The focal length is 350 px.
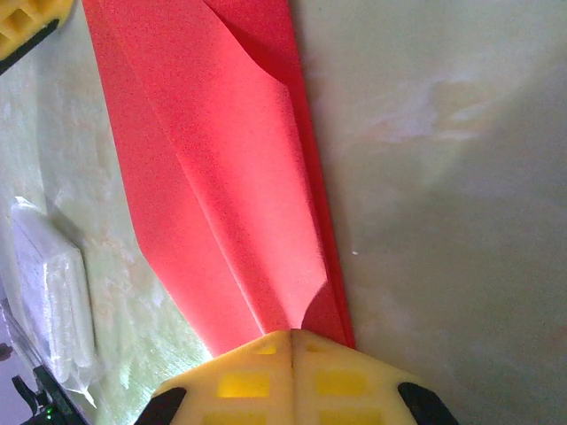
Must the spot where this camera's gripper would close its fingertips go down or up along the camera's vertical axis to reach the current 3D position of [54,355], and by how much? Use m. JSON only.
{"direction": "down", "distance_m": 0.051}

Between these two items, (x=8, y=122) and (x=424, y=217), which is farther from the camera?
(x=8, y=122)

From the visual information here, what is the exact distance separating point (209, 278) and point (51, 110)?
0.140 m

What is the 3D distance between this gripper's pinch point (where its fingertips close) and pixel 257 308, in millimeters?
15

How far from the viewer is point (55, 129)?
0.183m

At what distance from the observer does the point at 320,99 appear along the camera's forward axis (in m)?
0.072

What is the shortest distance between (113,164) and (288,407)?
0.413 ft

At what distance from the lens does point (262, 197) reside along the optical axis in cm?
8.5

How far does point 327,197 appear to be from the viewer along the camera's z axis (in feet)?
0.251

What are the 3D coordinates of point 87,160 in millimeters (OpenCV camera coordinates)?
(-95, -25, 164)

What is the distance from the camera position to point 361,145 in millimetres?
68

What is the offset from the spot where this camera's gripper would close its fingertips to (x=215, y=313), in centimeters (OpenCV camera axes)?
(-2.6, -0.2, 2.5)

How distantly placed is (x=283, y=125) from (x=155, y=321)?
0.401 feet

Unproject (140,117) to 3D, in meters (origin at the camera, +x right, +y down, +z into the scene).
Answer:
(-0.050, -0.033, 0.117)

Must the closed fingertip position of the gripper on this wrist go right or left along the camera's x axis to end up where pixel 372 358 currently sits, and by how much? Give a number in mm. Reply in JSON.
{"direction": "right", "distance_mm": 17}

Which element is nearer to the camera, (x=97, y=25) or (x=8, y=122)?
(x=97, y=25)

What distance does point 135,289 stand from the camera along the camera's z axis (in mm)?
163

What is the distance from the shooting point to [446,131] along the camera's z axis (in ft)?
0.187

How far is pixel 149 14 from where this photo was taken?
0.095 m

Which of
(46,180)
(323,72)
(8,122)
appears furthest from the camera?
(8,122)

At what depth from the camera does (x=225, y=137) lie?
88 mm

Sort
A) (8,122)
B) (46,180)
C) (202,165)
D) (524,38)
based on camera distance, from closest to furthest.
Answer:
(524,38) → (202,165) → (46,180) → (8,122)

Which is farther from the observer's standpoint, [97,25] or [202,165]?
[97,25]

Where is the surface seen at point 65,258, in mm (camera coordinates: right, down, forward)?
(-124, 26, 192)

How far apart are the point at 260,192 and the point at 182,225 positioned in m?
0.044

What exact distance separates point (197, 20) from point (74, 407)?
410 mm

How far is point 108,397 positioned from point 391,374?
0.832 feet
